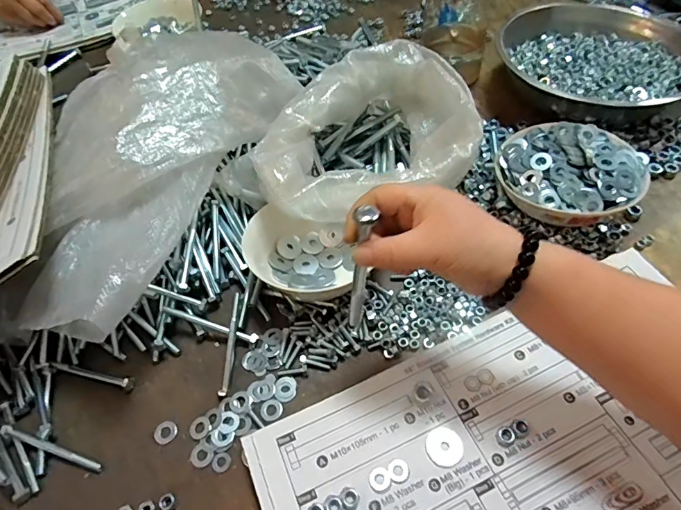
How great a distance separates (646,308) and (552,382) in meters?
0.136

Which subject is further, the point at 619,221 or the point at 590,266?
the point at 619,221

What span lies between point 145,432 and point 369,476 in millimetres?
209

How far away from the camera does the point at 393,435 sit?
14.21 inches

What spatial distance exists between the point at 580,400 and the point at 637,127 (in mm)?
387

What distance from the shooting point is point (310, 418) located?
1.229 ft

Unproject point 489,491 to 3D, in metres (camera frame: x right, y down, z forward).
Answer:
(0.112, 0.178, 0.331)

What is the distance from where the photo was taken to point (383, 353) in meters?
0.420

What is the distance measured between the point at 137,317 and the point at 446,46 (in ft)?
1.894

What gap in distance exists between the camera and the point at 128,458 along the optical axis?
1.278 ft

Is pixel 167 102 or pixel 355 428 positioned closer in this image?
pixel 355 428

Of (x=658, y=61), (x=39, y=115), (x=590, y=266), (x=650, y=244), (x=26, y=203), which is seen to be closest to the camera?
(x=590, y=266)

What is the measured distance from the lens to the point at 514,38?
2.115 feet

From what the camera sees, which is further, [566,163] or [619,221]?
[619,221]

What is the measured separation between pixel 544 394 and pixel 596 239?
19.3 centimetres

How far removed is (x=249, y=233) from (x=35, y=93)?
356 millimetres

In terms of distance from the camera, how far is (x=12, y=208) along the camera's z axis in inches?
16.35

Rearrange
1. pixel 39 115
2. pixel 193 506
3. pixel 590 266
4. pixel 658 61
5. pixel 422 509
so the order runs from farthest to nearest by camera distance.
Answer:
1. pixel 658 61
2. pixel 39 115
3. pixel 193 506
4. pixel 422 509
5. pixel 590 266

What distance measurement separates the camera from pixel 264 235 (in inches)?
18.06

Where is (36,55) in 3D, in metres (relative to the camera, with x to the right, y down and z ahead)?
(-0.542, -0.357, 0.785)

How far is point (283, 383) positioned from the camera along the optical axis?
1.361 ft

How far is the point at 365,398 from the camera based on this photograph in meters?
0.382

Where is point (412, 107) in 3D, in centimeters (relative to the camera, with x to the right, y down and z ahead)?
(8.5, -17.5, 52.0)
